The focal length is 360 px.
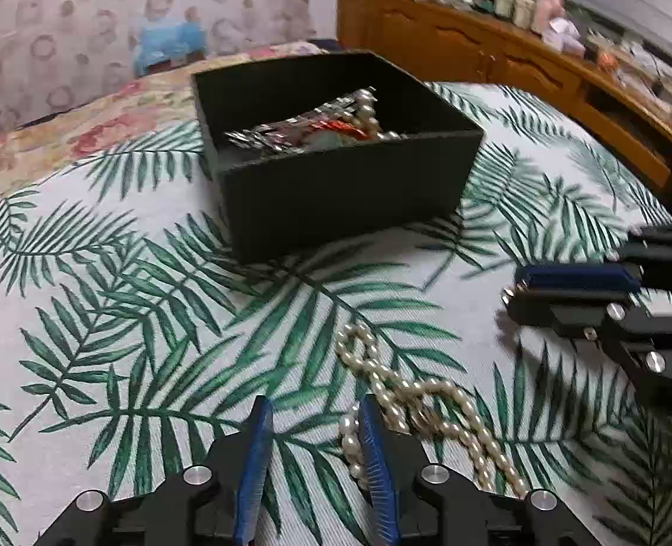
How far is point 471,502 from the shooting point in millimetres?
63

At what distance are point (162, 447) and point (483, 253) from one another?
180 mm

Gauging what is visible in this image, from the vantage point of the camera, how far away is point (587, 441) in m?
0.123

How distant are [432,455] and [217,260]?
5.15 inches

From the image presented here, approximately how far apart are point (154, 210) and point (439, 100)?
0.175 metres

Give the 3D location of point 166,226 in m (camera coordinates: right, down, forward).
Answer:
(-0.093, -0.027, 0.185)

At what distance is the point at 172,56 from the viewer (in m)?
1.461

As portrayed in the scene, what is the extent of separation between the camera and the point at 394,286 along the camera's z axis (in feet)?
0.553

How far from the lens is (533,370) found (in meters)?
0.145

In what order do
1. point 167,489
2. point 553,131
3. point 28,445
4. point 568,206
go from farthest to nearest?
point 553,131 → point 568,206 → point 28,445 → point 167,489

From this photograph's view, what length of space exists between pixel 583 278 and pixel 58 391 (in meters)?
0.238

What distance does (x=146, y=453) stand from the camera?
0.112 metres

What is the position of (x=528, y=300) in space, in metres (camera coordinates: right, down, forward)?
(0.081, 0.009, 0.138)

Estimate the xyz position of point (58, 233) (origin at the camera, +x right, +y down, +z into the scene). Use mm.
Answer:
(-174, -31, 181)

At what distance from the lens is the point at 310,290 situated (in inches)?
6.45

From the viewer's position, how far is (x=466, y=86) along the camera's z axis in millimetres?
349

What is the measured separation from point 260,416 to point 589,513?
0.479 ft

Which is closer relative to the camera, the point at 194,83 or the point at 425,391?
the point at 425,391

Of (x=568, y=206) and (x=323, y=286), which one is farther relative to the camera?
(x=568, y=206)

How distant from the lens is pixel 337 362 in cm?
14.3

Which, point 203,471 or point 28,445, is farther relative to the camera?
point 28,445

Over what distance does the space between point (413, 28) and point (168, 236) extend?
173.3cm

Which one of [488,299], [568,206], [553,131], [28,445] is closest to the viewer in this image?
[28,445]
